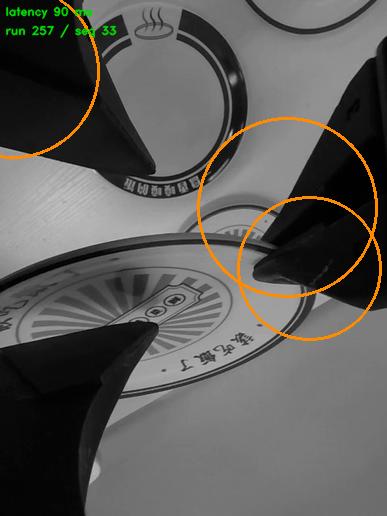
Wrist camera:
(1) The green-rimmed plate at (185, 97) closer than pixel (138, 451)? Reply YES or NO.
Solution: YES
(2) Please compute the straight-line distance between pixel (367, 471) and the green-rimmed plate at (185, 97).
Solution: roughly 0.458 m
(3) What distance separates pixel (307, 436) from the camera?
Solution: 0.418 m.
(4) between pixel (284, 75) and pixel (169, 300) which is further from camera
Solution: Pixel (284, 75), by depth.
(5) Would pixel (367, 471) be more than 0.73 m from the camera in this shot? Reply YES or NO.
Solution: NO
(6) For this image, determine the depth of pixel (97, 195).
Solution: Roughly 0.365 m from the viewpoint.
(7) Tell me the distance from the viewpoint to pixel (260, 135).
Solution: It's 0.357 m away.
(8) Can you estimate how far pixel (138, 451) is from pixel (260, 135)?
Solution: approx 0.551 m
